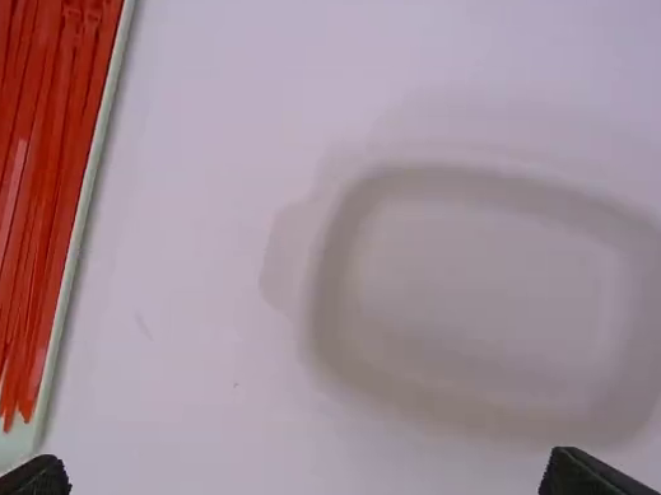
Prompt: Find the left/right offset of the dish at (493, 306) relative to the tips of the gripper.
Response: Right by 10.8 cm

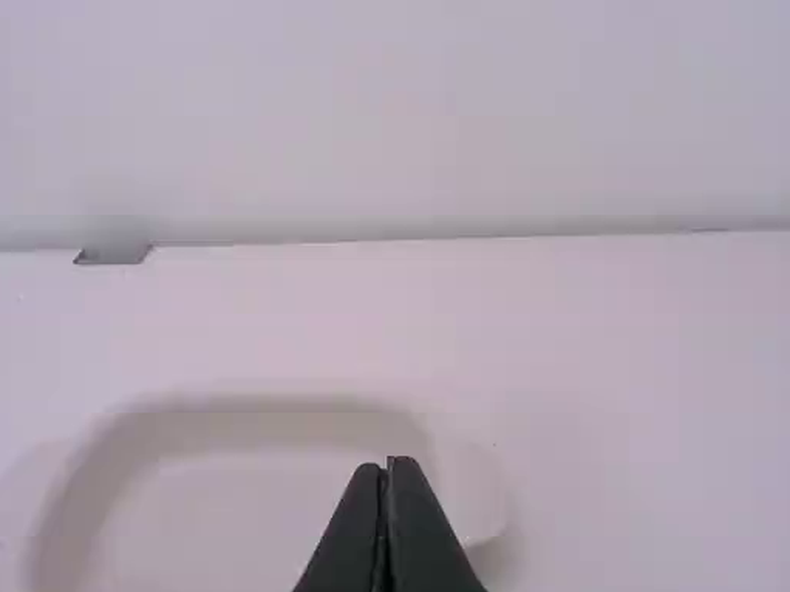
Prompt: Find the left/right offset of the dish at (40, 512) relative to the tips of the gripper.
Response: Left by 15.7 cm

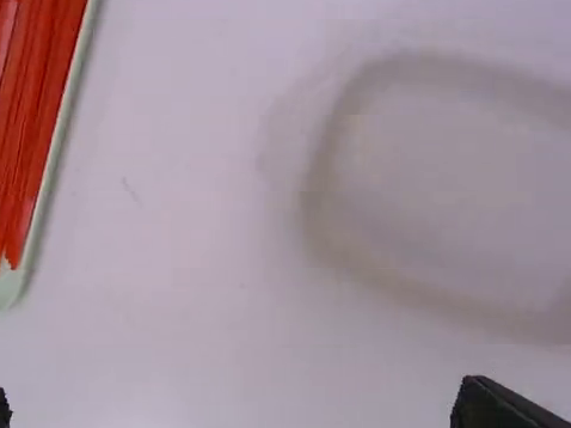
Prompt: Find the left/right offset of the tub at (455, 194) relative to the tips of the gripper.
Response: Right by 13.2 cm

